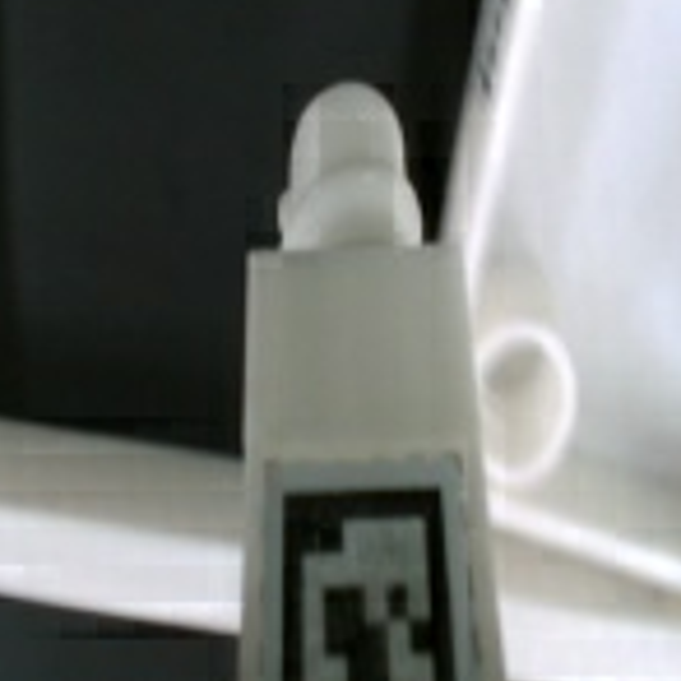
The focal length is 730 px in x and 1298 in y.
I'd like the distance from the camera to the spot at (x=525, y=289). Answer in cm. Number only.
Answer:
24.4
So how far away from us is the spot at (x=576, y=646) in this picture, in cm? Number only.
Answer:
24.5
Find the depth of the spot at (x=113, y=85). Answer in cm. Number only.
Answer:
23.3
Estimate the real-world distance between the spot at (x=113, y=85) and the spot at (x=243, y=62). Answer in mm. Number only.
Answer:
42
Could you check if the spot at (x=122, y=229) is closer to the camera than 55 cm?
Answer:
Yes
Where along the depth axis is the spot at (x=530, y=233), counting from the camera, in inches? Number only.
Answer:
9.4
